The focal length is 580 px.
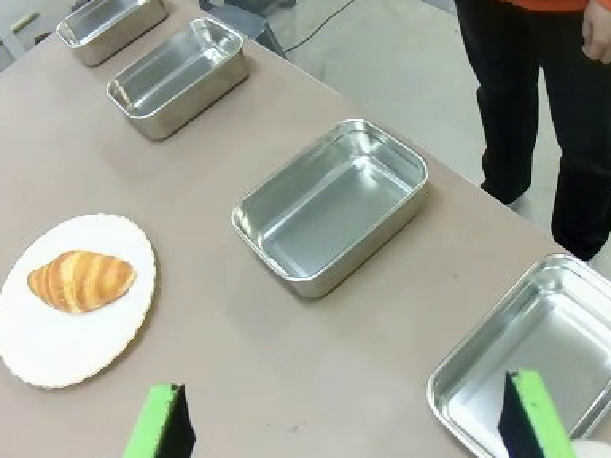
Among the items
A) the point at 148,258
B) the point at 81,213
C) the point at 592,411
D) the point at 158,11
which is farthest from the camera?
the point at 158,11

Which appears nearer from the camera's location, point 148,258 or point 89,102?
point 148,258

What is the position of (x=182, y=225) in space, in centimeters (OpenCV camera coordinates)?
(-14.3, -0.5, 65.7)

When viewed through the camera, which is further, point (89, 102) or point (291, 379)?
point (89, 102)

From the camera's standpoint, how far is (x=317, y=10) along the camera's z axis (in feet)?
7.68

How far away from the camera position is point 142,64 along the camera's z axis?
2.570ft

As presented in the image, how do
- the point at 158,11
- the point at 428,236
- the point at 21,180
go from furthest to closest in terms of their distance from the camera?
the point at 158,11
the point at 21,180
the point at 428,236

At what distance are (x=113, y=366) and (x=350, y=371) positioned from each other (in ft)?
0.82

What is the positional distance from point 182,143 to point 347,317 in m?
0.34

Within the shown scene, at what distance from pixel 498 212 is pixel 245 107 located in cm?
35.8

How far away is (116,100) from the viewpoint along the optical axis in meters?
0.76

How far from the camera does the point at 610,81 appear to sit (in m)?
0.91

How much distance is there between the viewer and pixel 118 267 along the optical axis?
0.61m

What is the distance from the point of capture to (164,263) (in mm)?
632

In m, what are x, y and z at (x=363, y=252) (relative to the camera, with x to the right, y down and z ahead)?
(0.055, 0.022, 0.548)

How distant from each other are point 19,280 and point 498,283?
556 millimetres

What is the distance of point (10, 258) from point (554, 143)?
1544mm

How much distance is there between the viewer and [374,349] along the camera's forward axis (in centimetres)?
52.0

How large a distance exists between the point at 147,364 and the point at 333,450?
8.41 inches

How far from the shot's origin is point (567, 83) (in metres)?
0.94

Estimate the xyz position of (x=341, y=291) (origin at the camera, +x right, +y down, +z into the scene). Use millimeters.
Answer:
(35, 62, 561)

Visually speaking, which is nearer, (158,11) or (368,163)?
(368,163)

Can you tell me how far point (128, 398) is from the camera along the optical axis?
549mm
